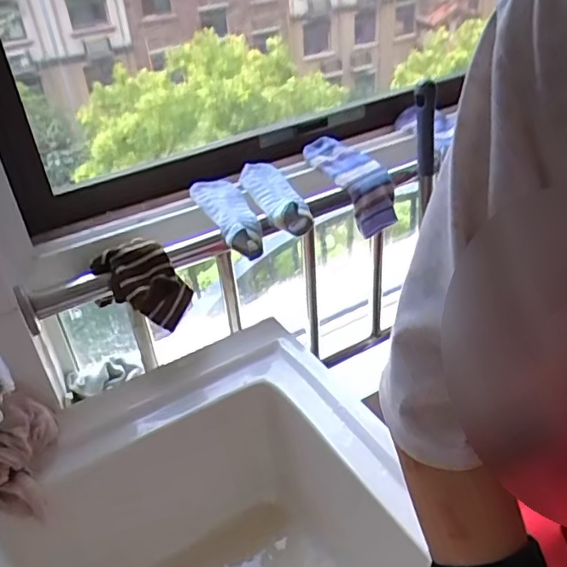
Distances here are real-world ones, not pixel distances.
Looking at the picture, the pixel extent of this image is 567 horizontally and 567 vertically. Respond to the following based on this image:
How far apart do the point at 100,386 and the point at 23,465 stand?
0.784ft

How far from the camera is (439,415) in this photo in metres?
0.329

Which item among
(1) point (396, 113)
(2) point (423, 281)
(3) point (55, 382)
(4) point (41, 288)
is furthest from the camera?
(1) point (396, 113)

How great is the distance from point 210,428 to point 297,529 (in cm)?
16.1

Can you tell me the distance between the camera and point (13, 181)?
65.4cm

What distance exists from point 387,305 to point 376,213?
0.341m

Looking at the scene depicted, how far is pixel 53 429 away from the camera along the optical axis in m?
0.617

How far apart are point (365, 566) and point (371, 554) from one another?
0.014 m

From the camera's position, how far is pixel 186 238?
721 mm

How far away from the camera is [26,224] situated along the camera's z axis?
0.694 meters

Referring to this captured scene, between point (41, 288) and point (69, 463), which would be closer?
point (69, 463)

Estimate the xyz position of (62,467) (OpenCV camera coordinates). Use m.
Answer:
(-0.231, 0.193, 0.603)

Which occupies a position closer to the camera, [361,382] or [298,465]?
[298,465]

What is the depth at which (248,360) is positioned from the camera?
712 mm

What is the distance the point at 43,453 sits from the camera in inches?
23.64

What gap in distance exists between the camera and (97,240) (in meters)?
0.711

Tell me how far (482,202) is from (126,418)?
20.06 inches

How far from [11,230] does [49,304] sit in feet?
0.337

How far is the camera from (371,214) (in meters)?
0.825

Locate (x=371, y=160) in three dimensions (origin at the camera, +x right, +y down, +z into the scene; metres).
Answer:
(0.131, -0.183, 0.852)

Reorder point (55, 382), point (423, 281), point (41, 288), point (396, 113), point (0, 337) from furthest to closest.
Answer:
1. point (396, 113)
2. point (55, 382)
3. point (41, 288)
4. point (0, 337)
5. point (423, 281)

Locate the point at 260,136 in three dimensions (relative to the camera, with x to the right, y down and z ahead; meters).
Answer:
(-0.033, -0.214, 0.836)

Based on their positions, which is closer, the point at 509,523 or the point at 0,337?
the point at 509,523
